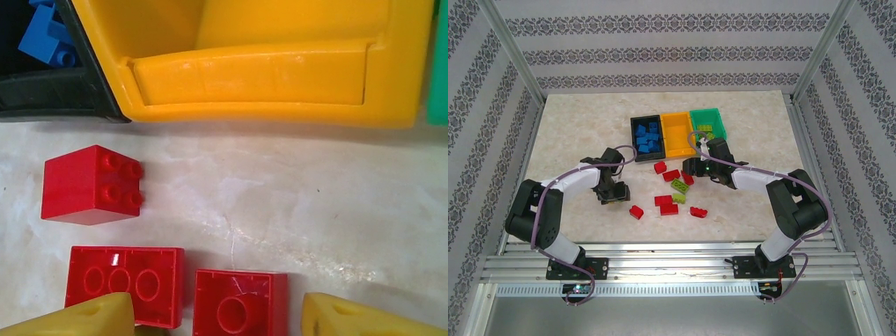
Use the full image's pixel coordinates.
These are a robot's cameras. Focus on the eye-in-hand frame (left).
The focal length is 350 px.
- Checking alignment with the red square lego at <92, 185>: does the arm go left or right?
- To center on the red square lego at <92, 185>, the arm must translate left.
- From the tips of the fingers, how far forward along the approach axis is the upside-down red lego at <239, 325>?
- To be level with the upside-down red lego at <239, 325>, the gripper must still advance 2.1 cm.
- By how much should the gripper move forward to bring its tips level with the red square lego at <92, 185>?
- The fingertips would come level with the red square lego at <92, 185> after a forward move of 7.7 cm.
